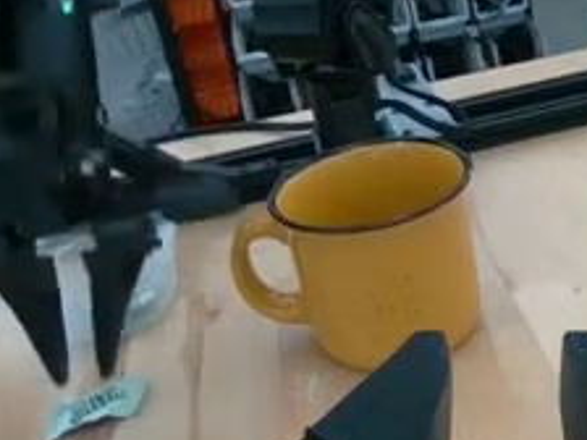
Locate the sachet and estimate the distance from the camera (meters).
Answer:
(100, 409), 0.489 meters

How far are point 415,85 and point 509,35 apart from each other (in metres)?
1.707

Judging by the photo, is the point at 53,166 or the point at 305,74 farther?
the point at 305,74

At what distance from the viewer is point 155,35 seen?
266.7cm

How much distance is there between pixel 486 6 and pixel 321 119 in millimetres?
1762

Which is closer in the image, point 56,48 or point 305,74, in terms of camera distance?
point 56,48

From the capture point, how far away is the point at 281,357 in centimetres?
49.4

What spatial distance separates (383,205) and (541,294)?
10.7 cm

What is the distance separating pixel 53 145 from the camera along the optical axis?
1.343ft

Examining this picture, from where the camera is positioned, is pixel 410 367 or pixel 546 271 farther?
pixel 546 271

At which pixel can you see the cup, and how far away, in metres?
[370, 247], 0.414 metres

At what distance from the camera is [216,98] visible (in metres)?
2.718

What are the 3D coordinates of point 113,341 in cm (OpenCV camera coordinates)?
(-9.3, 6.5, 46.8)

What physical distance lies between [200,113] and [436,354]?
8.827ft

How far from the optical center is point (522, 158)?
651 mm

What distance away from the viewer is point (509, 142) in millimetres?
680

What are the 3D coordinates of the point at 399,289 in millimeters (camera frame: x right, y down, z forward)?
(54, 35, 423)

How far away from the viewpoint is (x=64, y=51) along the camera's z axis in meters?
0.419

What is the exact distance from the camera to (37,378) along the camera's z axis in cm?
53.8
